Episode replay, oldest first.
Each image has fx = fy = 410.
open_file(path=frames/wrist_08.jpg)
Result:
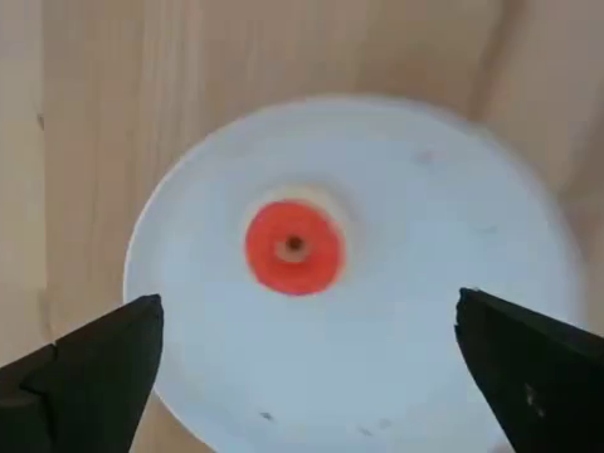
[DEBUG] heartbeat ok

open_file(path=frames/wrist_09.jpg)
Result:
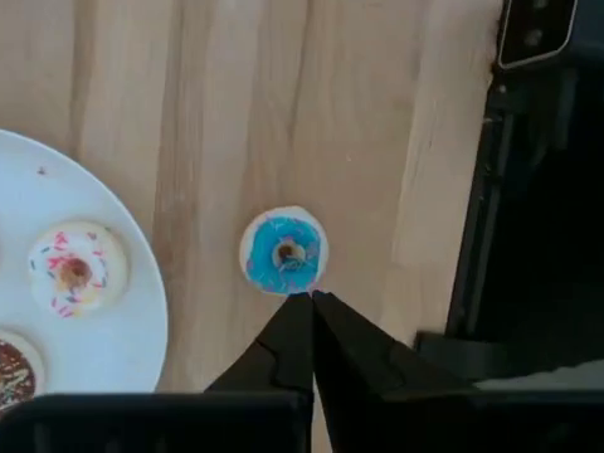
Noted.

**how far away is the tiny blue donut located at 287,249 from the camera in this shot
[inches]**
It's roughly 9 inches from the lens.

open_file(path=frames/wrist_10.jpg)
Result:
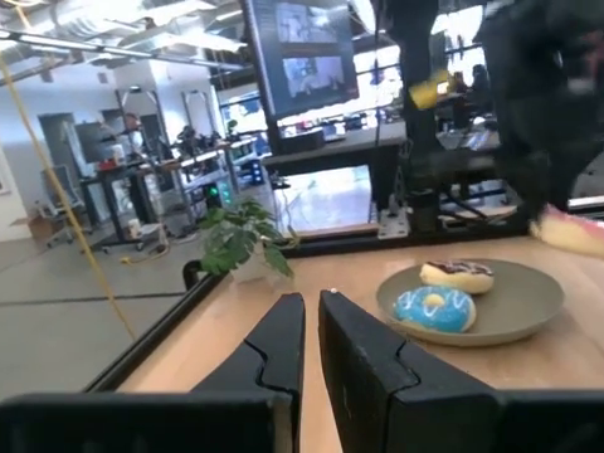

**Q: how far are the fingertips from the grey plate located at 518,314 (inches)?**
Approximately 16 inches.

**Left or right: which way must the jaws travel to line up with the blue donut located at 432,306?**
It's right for the blue donut located at 432,306.

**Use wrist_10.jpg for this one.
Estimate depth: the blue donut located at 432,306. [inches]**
Depth: 17 inches.

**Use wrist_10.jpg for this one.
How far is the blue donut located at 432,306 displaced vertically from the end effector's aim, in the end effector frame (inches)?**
Shift 7 inches down to line up.

